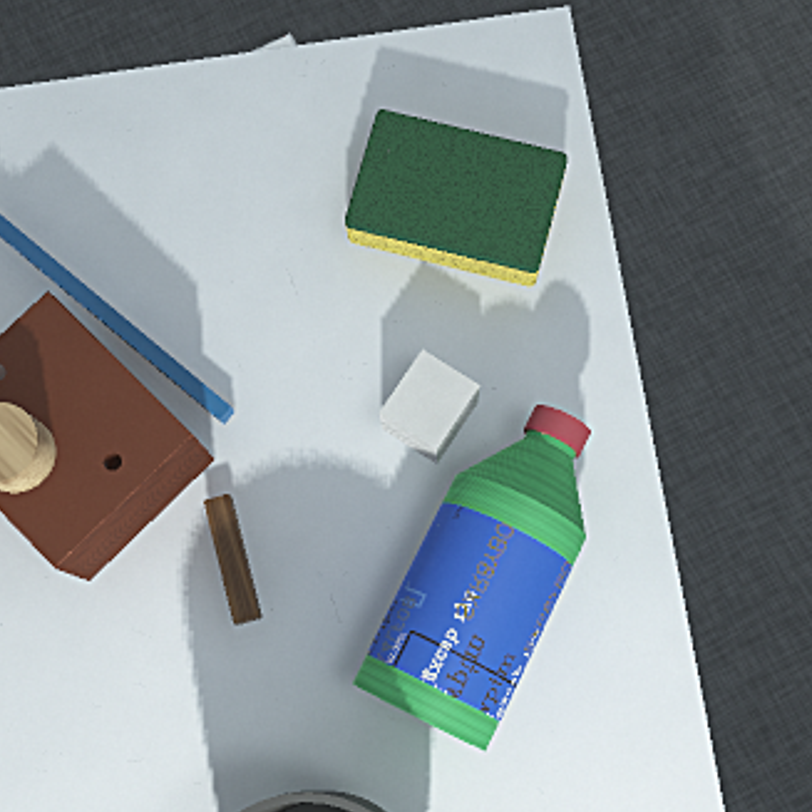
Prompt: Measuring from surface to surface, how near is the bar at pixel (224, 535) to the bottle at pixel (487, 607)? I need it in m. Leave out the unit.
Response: 0.060

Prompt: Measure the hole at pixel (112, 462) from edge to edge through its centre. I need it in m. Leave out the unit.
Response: 0.009

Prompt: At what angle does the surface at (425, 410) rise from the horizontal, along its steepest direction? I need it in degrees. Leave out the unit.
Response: 0

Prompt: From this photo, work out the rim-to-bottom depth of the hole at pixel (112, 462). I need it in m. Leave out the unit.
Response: 0.013

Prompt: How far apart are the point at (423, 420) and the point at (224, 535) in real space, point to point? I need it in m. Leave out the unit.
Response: 0.115

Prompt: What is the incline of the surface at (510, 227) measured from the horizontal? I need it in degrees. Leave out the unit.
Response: 0

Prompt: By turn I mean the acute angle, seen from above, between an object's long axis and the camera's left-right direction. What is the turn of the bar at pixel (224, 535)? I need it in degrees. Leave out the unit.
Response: 74

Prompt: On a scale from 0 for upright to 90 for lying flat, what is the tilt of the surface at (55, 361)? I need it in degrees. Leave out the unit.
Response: 90

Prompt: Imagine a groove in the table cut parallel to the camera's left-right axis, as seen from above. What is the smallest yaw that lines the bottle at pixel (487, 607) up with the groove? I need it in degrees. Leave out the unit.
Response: 63

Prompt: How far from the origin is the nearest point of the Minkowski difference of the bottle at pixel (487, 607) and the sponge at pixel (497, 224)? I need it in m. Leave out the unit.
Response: 0.073

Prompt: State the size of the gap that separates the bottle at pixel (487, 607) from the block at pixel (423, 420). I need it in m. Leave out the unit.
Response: 0.016

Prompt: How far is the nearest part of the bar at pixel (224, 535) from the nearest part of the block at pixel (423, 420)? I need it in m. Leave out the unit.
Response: 0.084

